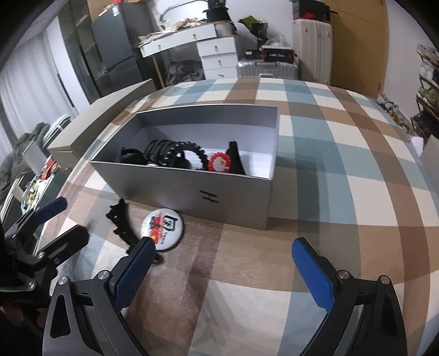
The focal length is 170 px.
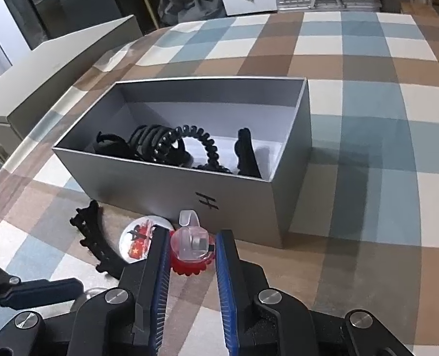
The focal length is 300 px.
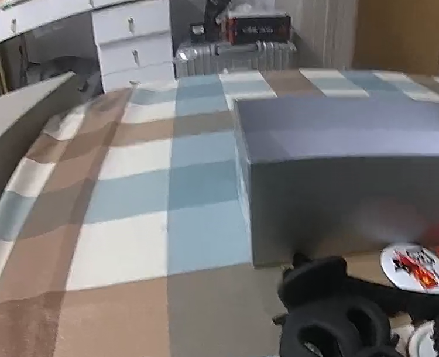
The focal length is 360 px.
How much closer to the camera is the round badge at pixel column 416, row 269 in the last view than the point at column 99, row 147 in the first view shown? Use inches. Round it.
5 inches

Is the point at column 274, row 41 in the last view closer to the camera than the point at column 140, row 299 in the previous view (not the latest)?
no

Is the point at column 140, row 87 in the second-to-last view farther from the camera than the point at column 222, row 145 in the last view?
no

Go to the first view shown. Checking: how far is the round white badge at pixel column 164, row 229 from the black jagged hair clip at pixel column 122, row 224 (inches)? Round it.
2 inches

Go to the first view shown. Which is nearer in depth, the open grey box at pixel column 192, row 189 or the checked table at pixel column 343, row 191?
the open grey box

